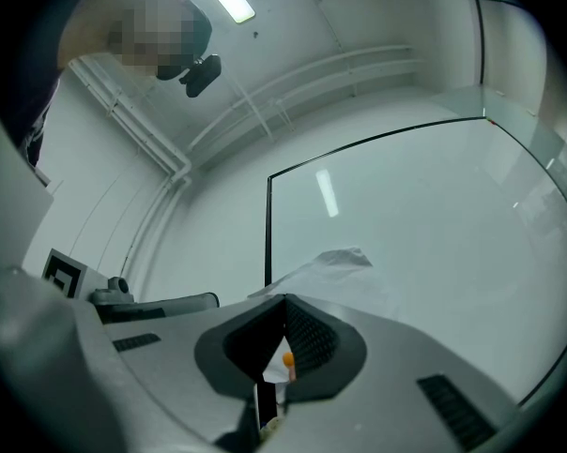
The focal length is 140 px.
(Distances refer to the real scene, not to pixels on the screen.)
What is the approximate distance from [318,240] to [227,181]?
1744 mm

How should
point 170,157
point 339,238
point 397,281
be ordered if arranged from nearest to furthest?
point 397,281 < point 339,238 < point 170,157

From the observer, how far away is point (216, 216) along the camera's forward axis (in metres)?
1.385

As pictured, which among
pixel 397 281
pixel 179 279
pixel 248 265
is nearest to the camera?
pixel 397 281

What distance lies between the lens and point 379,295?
0.207 metres

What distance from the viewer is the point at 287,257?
0.356m

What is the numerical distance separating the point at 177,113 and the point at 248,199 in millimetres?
2154

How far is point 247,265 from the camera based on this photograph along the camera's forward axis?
855 millimetres

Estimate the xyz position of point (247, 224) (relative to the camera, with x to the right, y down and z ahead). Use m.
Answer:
(-0.277, -0.014, 1.069)

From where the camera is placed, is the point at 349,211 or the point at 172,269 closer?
the point at 349,211

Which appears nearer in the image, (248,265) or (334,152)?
(334,152)

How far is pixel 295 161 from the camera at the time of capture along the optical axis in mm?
1246

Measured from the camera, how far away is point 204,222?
1.447 meters

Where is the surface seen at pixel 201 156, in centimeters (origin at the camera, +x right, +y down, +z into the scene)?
(-143.8, -123.0, 213.8)

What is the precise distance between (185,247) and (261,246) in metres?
1.065

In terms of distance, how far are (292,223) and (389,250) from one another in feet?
0.830

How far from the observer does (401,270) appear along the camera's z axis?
0.730ft

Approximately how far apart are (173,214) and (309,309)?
7.604 feet

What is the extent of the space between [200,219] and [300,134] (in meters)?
1.573

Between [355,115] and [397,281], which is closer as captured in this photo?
[397,281]

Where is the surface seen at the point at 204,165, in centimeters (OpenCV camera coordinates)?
(-156.9, -120.4, 247.4)

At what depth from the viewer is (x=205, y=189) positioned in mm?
2032

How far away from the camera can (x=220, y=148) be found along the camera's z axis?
6.870 feet
